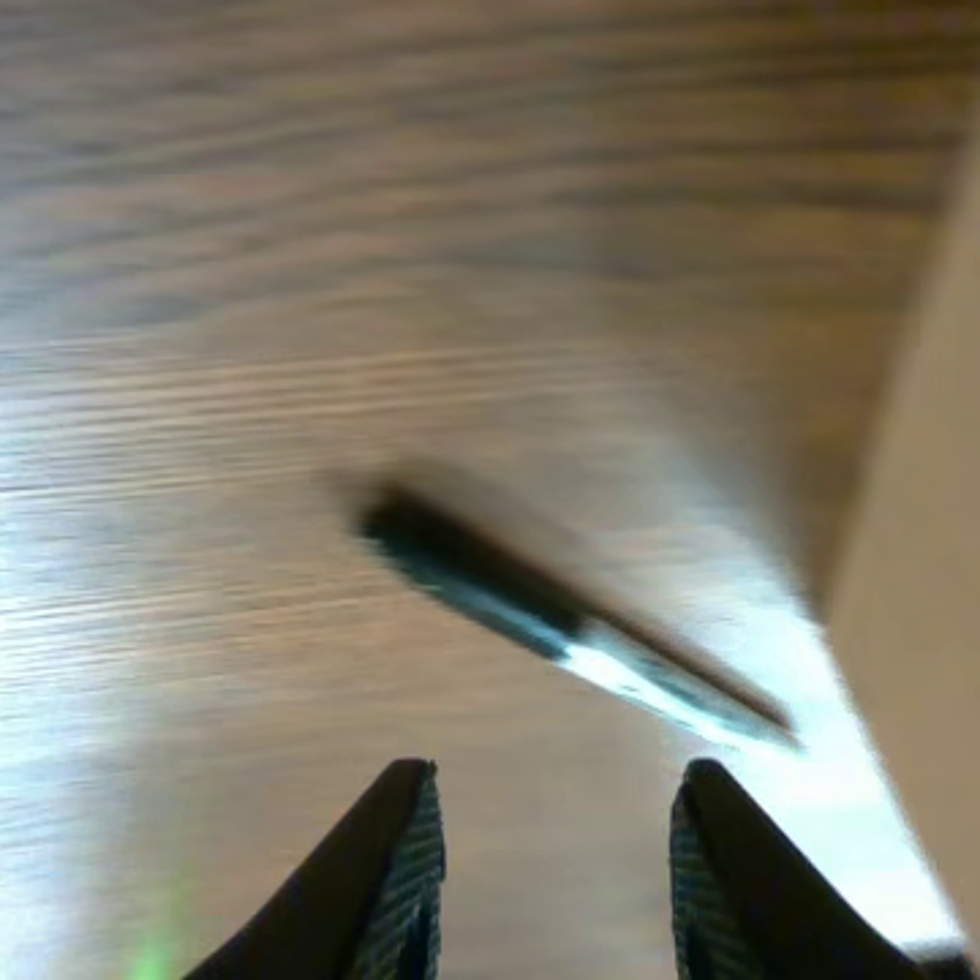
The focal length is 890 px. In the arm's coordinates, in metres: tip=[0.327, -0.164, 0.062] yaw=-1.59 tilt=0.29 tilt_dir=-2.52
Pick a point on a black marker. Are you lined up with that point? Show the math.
Black marker: pixel (442, 553)
Where the gripper would land: (496, 427)
Offset right in the image ≈ -0.012 m
Offset up in the image ≈ -0.025 m
Image right, in the arm's axes = (cos(yaw), sin(yaw)) = (cos(-1.59), sin(-1.59)) = (-0.019, -1.000)
Image up, in the arm's axes = (-sin(yaw), cos(yaw)) = (1.000, -0.019)
Move = offset right * image right + offset up * image up = -0.012 * (-0.019, -1.000) + (-0.025) * (1.000, -0.019) = (-0.025, 0.012) m
New position = tip + move = (0.327, -0.164) + (-0.025, 0.012) = (0.302, -0.152) m
Distance to move = sqrt((-0.025)^2 + 0.012^2) = 0.028 m
Lined up (within 0.02 m)? 0.028 >= 0.02, so no
